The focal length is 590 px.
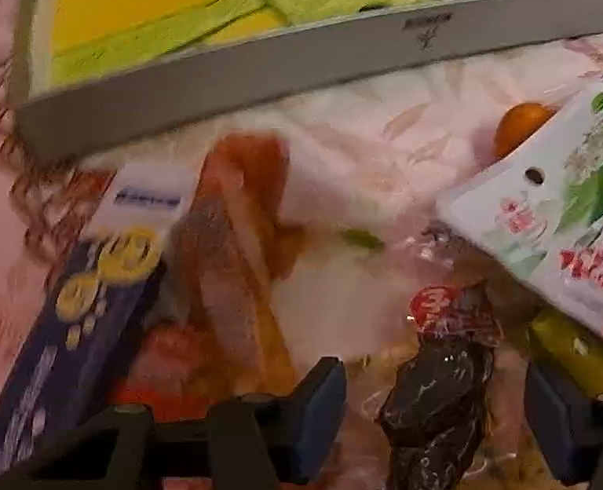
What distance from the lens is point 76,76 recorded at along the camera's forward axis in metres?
0.28

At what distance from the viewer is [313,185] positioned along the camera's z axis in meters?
0.23

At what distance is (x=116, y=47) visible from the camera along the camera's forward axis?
29.4 cm

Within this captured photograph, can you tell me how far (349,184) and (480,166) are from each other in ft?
0.18

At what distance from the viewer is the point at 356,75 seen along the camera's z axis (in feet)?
0.86

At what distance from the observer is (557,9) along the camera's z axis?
10.52 inches

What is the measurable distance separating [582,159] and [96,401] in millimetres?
186

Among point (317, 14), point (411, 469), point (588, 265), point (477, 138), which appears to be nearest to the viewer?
point (411, 469)

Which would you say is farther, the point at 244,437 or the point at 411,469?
the point at 411,469

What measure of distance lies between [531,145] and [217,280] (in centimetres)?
12.5

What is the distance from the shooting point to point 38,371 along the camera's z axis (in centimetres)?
16.5

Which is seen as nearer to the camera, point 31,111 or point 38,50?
point 31,111

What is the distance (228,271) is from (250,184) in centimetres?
2.5

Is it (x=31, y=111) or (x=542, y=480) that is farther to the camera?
(x=31, y=111)

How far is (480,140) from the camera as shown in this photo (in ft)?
0.80

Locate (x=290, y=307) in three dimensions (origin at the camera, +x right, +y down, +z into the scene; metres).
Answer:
(-0.004, 0.021, 0.199)

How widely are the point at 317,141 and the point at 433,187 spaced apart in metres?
0.05

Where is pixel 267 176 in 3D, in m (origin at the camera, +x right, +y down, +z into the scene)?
(-0.010, -0.019, 0.162)

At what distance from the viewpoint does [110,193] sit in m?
0.21

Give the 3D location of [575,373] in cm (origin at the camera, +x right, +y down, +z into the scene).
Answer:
(7.8, 3.8, 15.2)

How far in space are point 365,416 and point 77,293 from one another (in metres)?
0.10

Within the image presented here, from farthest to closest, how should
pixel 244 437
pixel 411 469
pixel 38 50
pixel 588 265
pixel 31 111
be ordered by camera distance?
pixel 38 50, pixel 31 111, pixel 588 265, pixel 411 469, pixel 244 437

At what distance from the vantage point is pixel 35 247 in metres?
0.21
